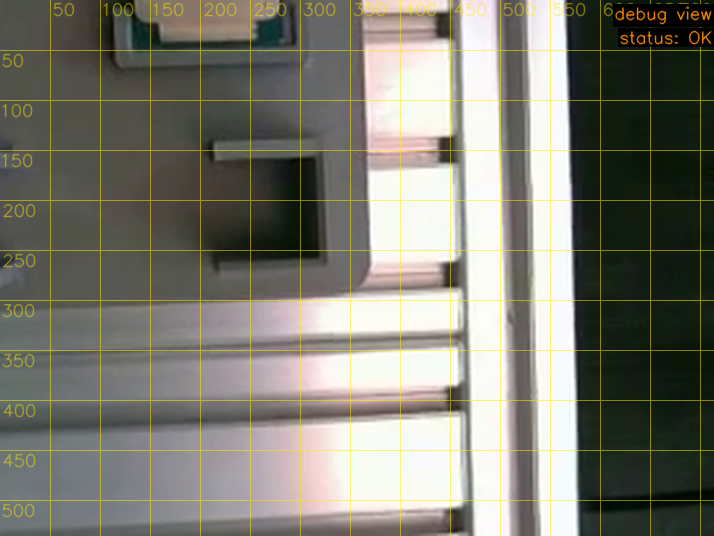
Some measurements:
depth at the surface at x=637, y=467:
1238 mm
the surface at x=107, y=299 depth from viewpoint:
313 mm
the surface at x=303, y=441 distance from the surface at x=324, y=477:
14 mm
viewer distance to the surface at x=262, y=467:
329 mm
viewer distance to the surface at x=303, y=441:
330 mm
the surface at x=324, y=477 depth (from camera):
332 mm
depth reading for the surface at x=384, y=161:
328 mm
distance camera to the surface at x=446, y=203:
331 mm
